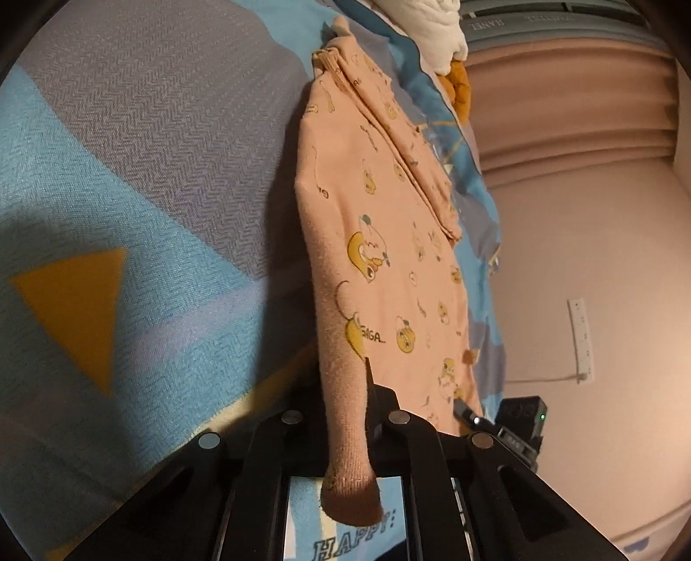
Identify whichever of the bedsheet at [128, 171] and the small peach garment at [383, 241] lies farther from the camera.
The small peach garment, it's more distant.
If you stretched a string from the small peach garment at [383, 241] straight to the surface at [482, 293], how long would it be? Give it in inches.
Approximately 21 inches.
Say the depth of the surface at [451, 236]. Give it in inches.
Roughly 16 inches from the viewpoint.
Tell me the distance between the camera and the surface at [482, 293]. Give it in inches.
Maybe 24 inches.
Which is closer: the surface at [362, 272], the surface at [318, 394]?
The surface at [318, 394], by the look of it.
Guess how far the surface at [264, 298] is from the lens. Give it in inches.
It's about 4 inches away.
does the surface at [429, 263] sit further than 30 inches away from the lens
No.
